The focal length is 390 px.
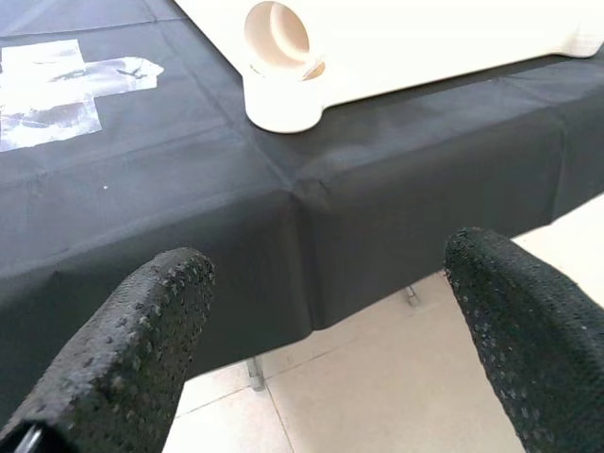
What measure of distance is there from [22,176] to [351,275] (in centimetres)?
22.1

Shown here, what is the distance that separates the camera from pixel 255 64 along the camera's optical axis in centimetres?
23.3

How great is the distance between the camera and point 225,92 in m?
0.317

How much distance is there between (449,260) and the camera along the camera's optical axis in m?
0.099

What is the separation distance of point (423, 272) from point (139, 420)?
0.921 feet

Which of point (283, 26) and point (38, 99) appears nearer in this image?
point (283, 26)

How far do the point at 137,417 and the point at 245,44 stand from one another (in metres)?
0.213

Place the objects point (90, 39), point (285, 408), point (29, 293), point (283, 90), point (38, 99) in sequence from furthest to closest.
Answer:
point (285, 408) > point (90, 39) > point (38, 99) > point (283, 90) > point (29, 293)

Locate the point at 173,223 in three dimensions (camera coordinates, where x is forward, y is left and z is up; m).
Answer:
(0.216, 0.075, 0.002)

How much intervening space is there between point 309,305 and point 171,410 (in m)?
0.201

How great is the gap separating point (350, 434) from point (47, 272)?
2.411 feet

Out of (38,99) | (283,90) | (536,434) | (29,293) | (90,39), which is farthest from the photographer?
(90,39)

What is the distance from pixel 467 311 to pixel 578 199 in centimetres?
38.4

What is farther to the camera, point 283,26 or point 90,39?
point 90,39

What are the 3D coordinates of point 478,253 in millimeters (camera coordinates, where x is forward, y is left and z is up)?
(85, -39, -6)

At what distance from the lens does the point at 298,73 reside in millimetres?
233

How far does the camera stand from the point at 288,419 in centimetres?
77.7

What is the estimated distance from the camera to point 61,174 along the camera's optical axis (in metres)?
0.236

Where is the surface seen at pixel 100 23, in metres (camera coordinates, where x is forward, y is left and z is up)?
(0.397, 0.214, 0.212)

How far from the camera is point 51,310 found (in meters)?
0.192

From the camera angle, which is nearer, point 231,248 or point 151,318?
point 151,318

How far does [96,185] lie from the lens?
23.1 centimetres

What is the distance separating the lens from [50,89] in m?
0.300
